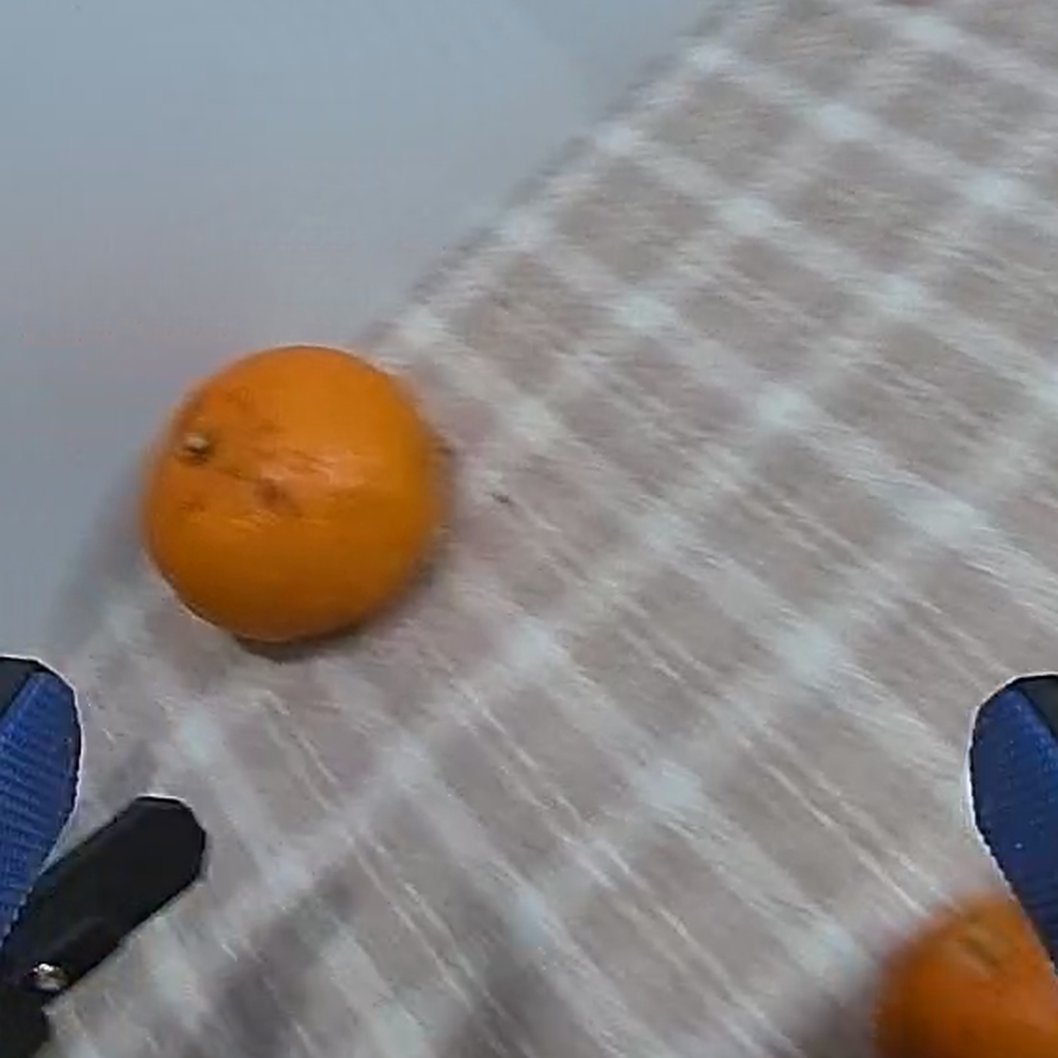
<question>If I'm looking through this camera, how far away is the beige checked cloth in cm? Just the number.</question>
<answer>25.1</answer>
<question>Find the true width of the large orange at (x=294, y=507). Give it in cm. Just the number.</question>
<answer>6.8</answer>
